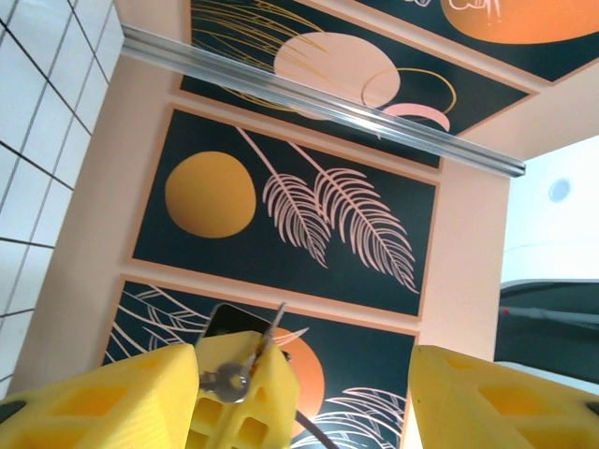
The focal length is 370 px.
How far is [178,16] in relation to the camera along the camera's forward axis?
648 mm

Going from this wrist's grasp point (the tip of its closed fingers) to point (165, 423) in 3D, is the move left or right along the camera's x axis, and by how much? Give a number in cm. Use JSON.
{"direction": "left", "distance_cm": 2.8}

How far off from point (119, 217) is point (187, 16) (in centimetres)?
38.1

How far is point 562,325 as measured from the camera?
1.96m

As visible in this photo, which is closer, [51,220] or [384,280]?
[51,220]

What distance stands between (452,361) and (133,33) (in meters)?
0.82

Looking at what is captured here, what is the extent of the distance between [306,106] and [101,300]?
1.838 ft

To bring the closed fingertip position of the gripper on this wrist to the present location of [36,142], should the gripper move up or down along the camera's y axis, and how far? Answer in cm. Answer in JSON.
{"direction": "up", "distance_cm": 14.0}

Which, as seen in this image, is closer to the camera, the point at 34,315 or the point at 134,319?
the point at 34,315

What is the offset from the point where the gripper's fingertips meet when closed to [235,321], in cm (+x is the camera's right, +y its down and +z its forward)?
(-4.2, 2.7, 14.5)

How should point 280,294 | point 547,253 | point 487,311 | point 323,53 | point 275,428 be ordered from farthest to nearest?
point 547,253 > point 487,311 > point 280,294 > point 323,53 > point 275,428

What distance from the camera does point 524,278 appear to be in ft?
7.02

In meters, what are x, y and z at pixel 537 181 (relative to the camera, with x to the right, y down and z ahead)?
(1.378, -0.257, 2.106)

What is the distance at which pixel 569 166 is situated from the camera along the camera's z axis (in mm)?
1941

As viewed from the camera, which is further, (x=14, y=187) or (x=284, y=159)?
(x=284, y=159)

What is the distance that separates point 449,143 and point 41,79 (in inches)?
31.25

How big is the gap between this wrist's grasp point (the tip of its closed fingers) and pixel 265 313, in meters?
0.66

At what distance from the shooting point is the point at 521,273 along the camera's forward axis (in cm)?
215.9

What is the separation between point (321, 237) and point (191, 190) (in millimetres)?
282

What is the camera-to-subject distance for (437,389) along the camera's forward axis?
2.99 inches

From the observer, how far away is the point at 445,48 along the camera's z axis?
1.951ft

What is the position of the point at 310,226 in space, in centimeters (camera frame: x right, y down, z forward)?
(2.7, 0.0, 78.4)

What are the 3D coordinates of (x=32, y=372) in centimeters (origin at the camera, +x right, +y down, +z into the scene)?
(-43.6, 24.0, 60.1)

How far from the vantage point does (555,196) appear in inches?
78.86

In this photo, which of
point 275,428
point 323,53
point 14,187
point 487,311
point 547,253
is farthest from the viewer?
point 547,253

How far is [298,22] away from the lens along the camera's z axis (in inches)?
23.94

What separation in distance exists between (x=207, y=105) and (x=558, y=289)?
2.11 metres
